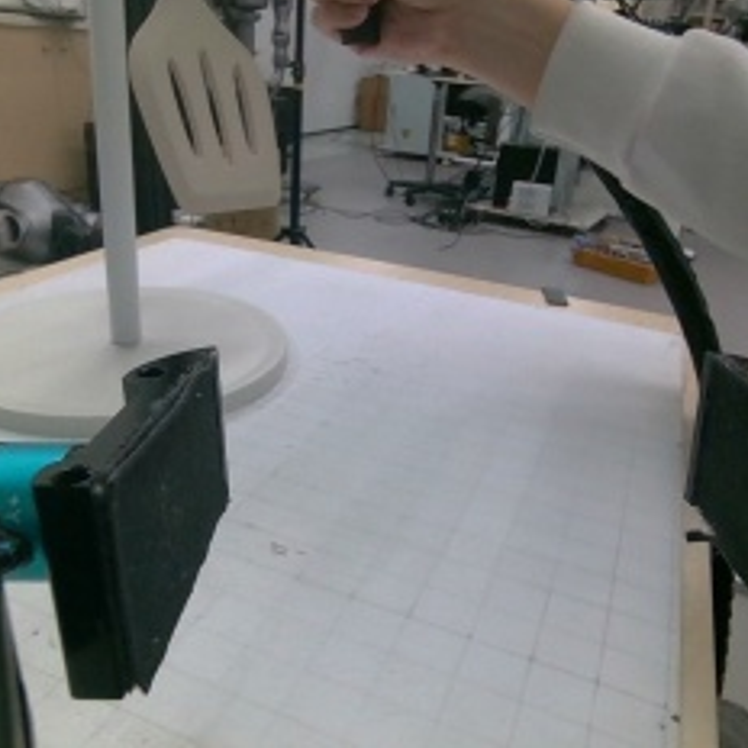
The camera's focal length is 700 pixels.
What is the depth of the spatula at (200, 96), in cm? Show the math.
Real size ≈ 6.0 cm
Opposite edges: (144, 118), (259, 75)
Size in the image = √((259 − 144)² + (118 − 75)²) = 123 px
Distance from the camera = focal length × real size ÷ size in the image = 700 × 6.0 ÷ 123 = 34.1 cm
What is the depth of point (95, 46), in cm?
37.3
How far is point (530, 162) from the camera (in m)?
3.458
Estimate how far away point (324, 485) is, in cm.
34.4
